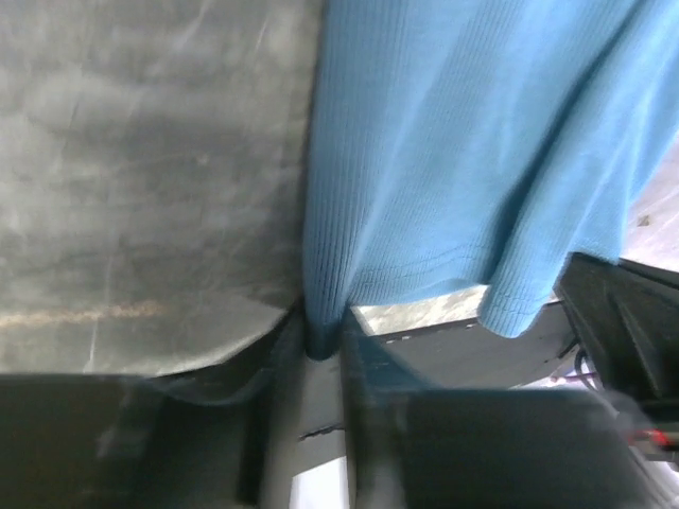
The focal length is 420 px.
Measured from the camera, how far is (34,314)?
9.9 cm

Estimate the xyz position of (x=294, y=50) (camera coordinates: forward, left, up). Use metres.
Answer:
(0.086, 0.009, 0.043)

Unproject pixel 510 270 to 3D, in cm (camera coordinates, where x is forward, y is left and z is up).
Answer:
(16.6, -6.9, -0.6)

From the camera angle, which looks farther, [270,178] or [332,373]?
[332,373]

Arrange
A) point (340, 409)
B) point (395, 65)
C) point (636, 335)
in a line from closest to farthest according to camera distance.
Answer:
point (395, 65) < point (636, 335) < point (340, 409)

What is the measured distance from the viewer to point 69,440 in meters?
0.031

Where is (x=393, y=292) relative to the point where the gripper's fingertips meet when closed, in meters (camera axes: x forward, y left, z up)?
(0.006, -0.026, 0.005)

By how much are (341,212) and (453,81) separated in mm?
46

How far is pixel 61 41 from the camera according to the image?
0.067 metres

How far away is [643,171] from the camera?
0.596 ft

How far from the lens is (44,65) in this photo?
2.68 inches

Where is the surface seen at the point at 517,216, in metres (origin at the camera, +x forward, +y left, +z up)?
(0.162, -0.070, 0.016)

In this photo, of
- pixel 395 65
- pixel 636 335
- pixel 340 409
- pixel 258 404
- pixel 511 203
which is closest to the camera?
pixel 258 404

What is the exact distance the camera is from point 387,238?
0.137 meters

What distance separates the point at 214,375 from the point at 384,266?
7.9 cm

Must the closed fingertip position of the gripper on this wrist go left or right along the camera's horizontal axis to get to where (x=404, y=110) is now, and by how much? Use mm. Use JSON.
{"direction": "right", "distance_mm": 23}

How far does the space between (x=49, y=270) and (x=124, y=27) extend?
0.185ft

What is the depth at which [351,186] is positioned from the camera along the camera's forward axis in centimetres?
11.0

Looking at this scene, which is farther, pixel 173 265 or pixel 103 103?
pixel 173 265

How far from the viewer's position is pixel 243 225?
112 millimetres

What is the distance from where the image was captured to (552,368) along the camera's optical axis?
0.422 meters

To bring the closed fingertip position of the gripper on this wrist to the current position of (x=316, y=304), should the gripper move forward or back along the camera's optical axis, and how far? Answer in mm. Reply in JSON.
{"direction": "back", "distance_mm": 21}

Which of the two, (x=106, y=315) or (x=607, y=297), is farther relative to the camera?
(x=607, y=297)

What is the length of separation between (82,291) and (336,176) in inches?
2.73

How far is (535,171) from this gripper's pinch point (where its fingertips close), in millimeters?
93

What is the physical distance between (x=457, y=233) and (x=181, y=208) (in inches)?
3.91

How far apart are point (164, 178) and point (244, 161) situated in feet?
0.060
